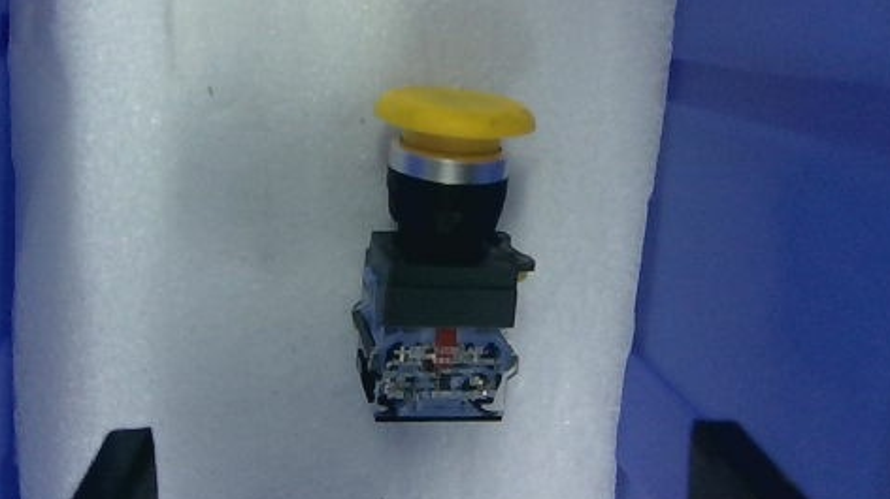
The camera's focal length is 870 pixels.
[request] How much farther forward along the gripper's pointing direction is the blue bin located at (792, 300) than the fingertips?
[reply] 2.2 cm more.
[request] What planar nudge makes the fingers point straight at the blue bin located at (792, 300)?
[reply] 7.9 cm to the right and 2.1 cm up should do it.
